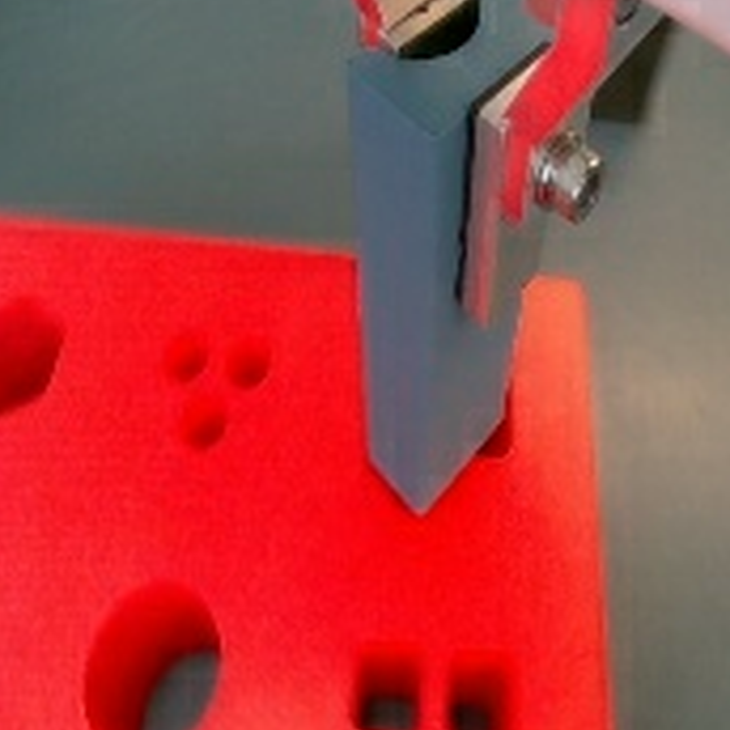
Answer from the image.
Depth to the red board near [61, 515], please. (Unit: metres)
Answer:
0.196m, roughly.
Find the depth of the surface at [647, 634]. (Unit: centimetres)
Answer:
22.7cm from the camera.
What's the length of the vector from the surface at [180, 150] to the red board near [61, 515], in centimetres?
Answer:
That's roughly 17.2cm.
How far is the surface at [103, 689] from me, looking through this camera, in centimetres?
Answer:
I'd say 18.7cm.
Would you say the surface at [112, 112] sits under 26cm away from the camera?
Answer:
No.
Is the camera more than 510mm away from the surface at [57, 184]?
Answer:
No.
